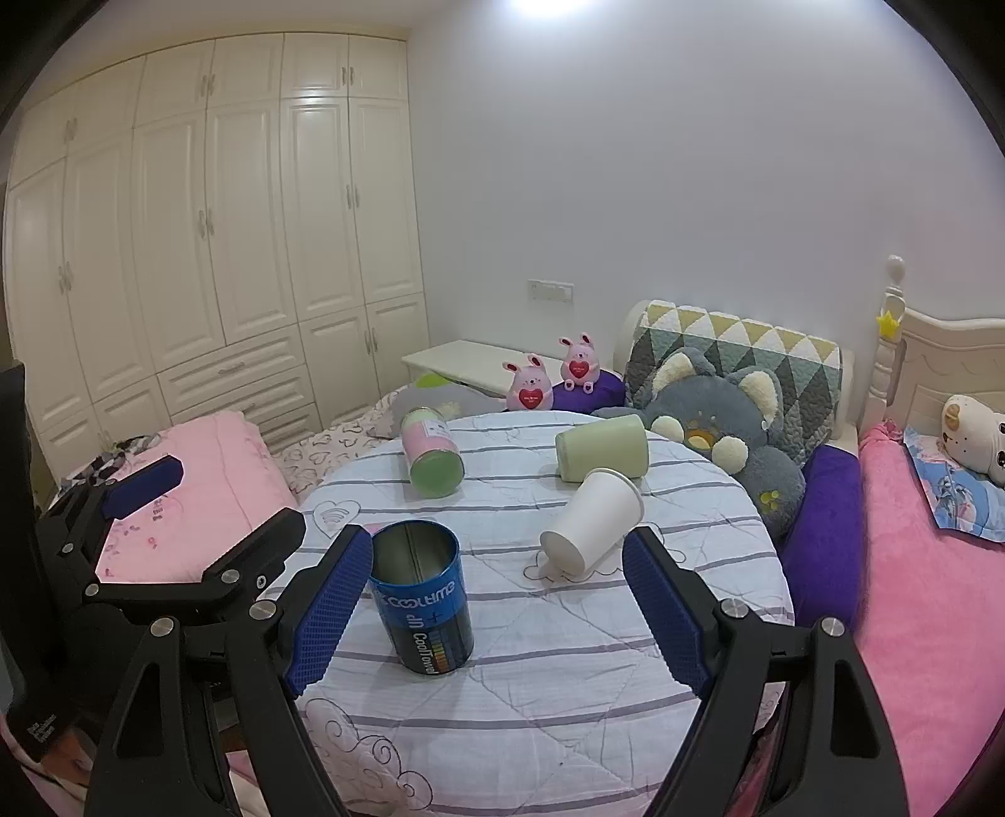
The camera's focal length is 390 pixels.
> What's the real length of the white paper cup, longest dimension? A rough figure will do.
10cm
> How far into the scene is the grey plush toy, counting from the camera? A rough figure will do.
82cm
